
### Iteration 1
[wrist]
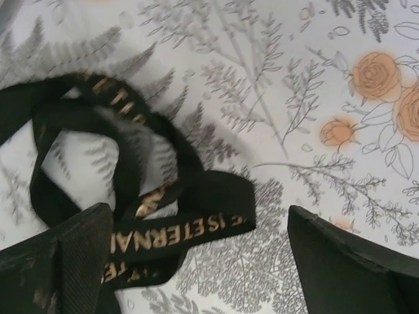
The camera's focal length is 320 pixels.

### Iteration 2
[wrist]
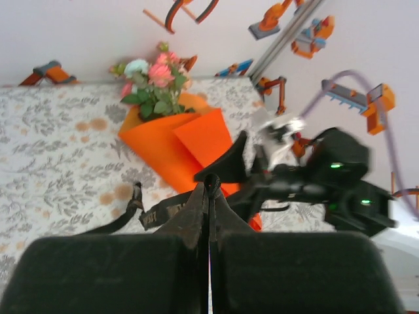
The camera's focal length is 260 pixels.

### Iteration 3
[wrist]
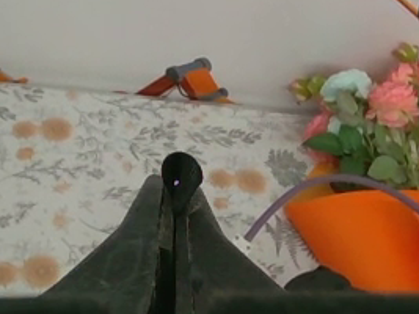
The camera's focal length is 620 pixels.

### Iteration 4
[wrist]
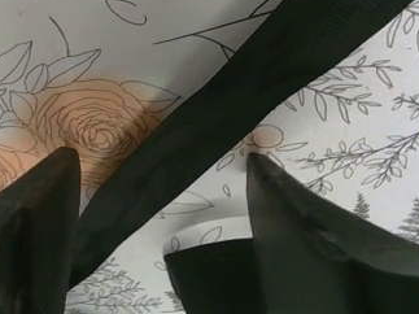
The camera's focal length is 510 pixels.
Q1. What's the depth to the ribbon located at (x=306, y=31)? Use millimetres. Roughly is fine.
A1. 118 millimeters

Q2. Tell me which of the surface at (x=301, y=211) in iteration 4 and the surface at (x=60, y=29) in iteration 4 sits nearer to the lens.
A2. the surface at (x=301, y=211) in iteration 4

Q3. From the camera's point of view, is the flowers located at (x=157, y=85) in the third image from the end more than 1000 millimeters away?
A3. no

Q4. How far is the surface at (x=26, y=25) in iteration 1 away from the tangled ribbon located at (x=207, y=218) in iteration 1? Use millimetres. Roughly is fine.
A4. 158 millimeters

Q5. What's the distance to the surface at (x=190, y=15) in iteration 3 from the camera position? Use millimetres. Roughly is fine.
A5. 791 millimeters

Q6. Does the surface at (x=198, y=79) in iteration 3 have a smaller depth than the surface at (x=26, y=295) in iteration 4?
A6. no

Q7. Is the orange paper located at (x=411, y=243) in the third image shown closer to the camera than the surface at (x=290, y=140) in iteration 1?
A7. no

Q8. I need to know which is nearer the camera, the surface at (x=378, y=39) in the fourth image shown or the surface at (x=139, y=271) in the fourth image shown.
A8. the surface at (x=378, y=39) in the fourth image shown

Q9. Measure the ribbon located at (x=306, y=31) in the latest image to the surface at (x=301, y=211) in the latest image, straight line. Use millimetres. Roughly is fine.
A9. 44 millimeters

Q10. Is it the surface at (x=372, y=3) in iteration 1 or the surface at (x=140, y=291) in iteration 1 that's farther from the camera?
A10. the surface at (x=140, y=291) in iteration 1

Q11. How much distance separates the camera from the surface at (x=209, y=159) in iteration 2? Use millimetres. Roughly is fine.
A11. 649 millimeters

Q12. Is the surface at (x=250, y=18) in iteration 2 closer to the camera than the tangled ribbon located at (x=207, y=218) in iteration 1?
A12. no

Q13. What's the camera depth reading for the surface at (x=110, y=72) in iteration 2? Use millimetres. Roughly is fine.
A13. 737 millimeters

